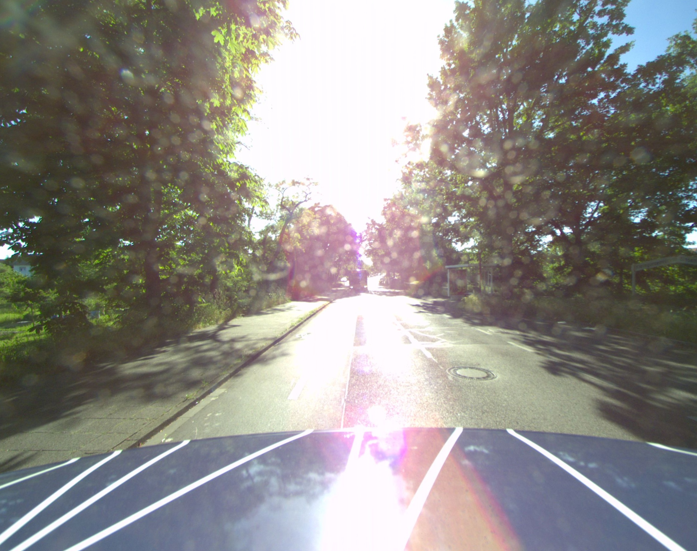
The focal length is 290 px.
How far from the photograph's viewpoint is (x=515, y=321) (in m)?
10.6

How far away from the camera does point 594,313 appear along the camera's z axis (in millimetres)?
9803

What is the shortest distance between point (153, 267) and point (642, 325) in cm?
1409

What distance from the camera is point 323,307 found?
55.7ft

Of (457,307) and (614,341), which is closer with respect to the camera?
(614,341)

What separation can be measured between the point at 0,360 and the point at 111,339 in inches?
56.6

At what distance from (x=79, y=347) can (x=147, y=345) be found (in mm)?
1383

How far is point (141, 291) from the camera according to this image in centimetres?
1007

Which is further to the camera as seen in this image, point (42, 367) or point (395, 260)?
point (395, 260)

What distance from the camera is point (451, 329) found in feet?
31.0

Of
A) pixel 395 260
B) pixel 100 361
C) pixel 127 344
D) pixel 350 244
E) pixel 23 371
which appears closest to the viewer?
pixel 23 371

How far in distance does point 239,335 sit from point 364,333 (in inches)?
147

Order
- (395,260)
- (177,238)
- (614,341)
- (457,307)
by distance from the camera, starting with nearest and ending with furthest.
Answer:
(614,341)
(177,238)
(457,307)
(395,260)

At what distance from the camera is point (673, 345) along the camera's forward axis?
612 centimetres

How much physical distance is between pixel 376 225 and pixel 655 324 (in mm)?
41927

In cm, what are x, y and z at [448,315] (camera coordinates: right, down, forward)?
(458, 182, 1301)

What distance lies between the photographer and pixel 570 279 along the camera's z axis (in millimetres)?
21903

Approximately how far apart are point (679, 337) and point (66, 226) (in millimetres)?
14988

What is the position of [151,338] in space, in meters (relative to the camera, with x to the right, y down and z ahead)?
(-4.86, 1.55, 7.41)

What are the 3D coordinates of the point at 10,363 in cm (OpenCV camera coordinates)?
(-596, 155, 538)

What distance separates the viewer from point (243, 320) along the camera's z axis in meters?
11.9

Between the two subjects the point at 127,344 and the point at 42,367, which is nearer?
the point at 42,367

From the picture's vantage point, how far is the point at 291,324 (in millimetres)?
10840
